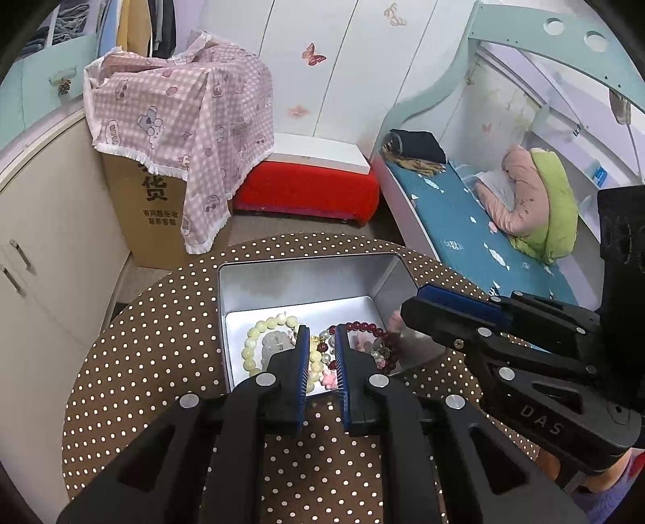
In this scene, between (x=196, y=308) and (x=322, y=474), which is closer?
(x=322, y=474)

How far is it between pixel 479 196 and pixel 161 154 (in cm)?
155.8

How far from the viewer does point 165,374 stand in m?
0.155

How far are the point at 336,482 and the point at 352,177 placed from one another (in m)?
1.228

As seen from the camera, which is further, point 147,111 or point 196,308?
point 147,111

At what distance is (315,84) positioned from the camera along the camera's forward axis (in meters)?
1.074

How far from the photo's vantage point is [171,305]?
19.3 cm

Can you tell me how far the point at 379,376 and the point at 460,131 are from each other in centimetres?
179.3

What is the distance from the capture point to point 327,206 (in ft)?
4.324

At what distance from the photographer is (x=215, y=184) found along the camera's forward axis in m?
0.644

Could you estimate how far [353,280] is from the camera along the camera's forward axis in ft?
0.696

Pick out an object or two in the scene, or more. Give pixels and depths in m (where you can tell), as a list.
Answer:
- red stool (310, 193): 1.235 m
- dark red bead bracelet (363, 325)
- round polka-dot table (153, 343): 0.167 m
- blue sheet (476, 238): 0.967 m
- pink checked cloth (181, 133): 0.509 m
- open silver tin box (298, 282): 0.190 m

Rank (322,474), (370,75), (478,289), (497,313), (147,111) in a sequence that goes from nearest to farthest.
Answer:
(497,313), (322,474), (478,289), (147,111), (370,75)

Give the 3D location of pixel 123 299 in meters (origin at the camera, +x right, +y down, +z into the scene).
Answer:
(-0.875, 0.130, 0.824)

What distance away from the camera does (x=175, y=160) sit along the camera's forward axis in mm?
543

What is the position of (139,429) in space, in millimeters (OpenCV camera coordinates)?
(-139, 120, 119)

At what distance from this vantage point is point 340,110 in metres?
1.210

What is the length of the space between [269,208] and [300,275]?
3.876ft
